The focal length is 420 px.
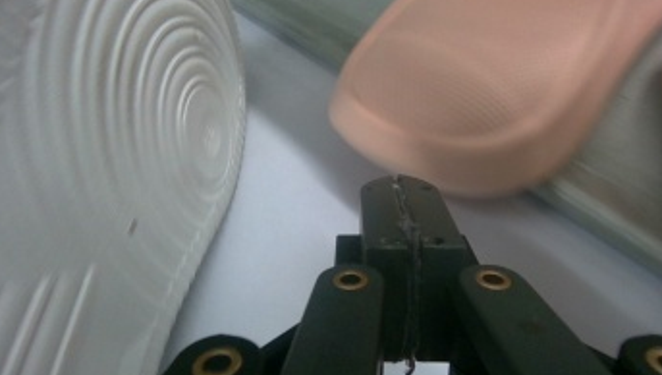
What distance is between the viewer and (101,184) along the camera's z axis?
104 millimetres

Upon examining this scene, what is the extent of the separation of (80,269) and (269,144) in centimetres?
10.4

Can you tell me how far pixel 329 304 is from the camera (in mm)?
63

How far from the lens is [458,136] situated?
0.135 meters

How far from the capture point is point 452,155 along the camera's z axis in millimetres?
131

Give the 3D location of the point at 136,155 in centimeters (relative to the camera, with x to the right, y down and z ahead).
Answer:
(-5.2, -0.9, 11.6)

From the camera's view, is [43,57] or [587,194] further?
[587,194]

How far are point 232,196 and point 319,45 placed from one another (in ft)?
0.303

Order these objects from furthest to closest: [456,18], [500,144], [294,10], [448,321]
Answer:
[294,10], [456,18], [500,144], [448,321]

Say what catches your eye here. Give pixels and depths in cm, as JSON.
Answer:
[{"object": "pink slide", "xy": [502, 80], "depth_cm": 13.6}]

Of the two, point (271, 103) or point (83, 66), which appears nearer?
point (83, 66)

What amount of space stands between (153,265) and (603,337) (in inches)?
5.28

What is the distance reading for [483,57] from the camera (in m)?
0.143

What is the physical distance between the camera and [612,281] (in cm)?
12.8

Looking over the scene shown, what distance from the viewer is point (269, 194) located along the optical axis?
0.570 feet

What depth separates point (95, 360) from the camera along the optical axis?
10.2cm

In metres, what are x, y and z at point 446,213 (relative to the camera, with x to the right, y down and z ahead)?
(0.024, 0.005, 0.085)
